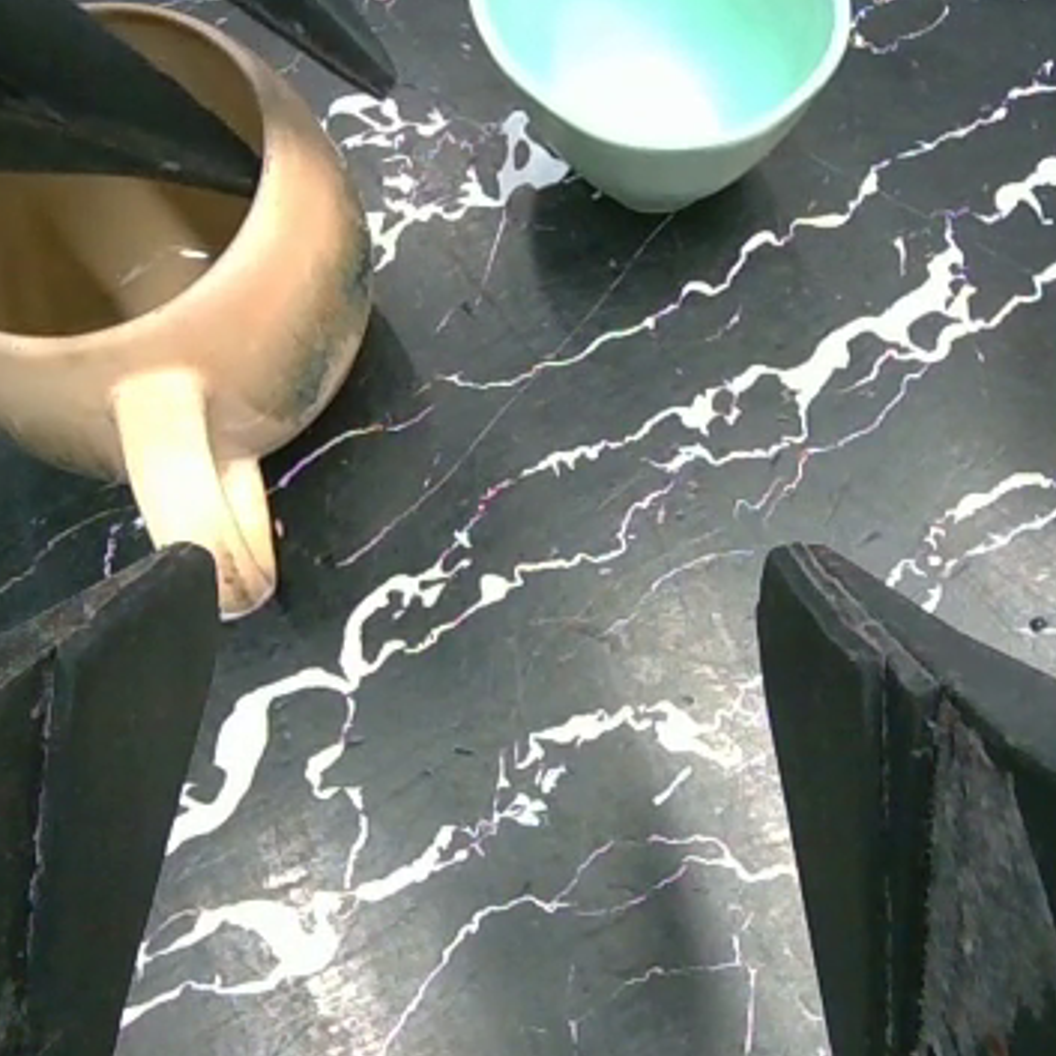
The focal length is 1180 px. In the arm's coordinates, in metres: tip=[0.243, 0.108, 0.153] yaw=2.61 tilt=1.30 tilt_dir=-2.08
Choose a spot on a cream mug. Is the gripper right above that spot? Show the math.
Cream mug: pixel (148, 330)
Spot straight below the gripper: (546, 743)
Offset right in the image ≈ -0.071 m
Offset up in the image ≈ 0.065 m
Image right, in the arm's axes = (cos(yaw), sin(yaw)) = (cos(2.61), sin(2.61)) = (-0.862, 0.507)
Image up, in the arm's axes = (-sin(yaw), cos(yaw)) = (-0.507, -0.862)
Move = offset right × image right + offset up × image up = -0.071 × (-0.862, 0.507) + 0.065 × (-0.507, -0.862) = (0.028, -0.092) m
Goal = tip + move = (0.243, 0.108) + (0.028, -0.092) = (0.271, 0.016) m
Distance to move = √(0.028² + (-0.092)²) = 0.096 m
Lined up (within 0.02 m)? 0.096 ≥ 0.02, so no
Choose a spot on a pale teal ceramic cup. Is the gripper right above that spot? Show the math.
Pale teal ceramic cup: pixel (659, 1)
Spot straight below the gripper: (546, 743)
Offset right in the image ≈ 0.034 m
Offset up in the image ≈ 0.193 m
Image right, in the arm's axes = (cos(yaw), sin(yaw)) = (cos(2.61), sin(2.61)) = (-0.862, 0.507)
Image up, in the arm's axes = (-sin(yaw), cos(yaw)) = (-0.507, -0.862)
Move = offset right × image right + offset up × image up = 0.034 × (-0.862, 0.507) + 0.193 × (-0.507, -0.862) = (-0.127, -0.149) m
Goal = tip + move = (0.243, 0.108) + (-0.127, -0.149) = (0.116, -0.041) m
Distance to move = √((-0.127)² + (-0.149)²) = 0.196 m
Lined up (within 0.02 m)? 0.196 ≥ 0.02, so no
